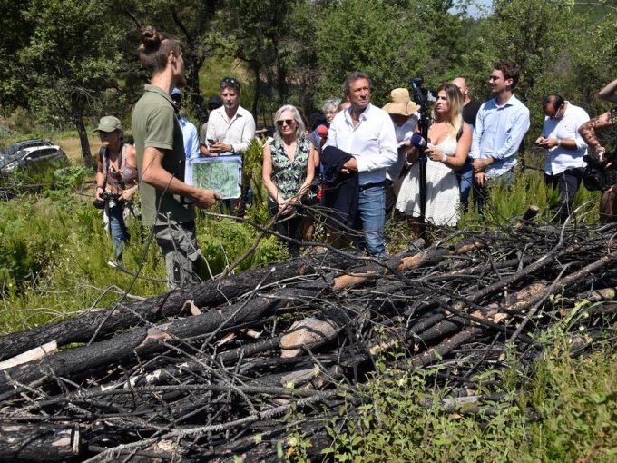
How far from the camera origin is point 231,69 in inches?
1264

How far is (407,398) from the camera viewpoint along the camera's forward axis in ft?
8.36

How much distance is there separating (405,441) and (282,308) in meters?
1.03

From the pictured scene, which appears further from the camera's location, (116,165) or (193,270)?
(116,165)

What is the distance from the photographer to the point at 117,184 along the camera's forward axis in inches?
215

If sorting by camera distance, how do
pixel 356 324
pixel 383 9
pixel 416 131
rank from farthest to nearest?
1. pixel 383 9
2. pixel 416 131
3. pixel 356 324

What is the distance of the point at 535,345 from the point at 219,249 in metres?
2.96

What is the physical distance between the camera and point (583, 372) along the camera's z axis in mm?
2543

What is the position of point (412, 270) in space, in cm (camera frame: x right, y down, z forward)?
(66, 25, 356)

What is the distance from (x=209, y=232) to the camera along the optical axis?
5.42m

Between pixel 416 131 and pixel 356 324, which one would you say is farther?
pixel 416 131

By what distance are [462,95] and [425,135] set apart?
73cm

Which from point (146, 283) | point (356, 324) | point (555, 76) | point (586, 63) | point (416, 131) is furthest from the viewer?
point (555, 76)

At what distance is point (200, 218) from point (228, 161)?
3.16 ft

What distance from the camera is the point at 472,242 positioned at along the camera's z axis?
3814mm

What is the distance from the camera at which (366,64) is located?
60.0 feet

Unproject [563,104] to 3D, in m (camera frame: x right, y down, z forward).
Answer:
(2.71, -1.34, 5.90)

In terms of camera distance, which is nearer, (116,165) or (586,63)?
(116,165)

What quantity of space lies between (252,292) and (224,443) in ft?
2.93

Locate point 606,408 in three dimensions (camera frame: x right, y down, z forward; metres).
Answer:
(1.21, 0.72, 2.27)

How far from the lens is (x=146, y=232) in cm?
548

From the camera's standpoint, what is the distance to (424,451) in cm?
230

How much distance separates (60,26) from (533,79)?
13276 mm
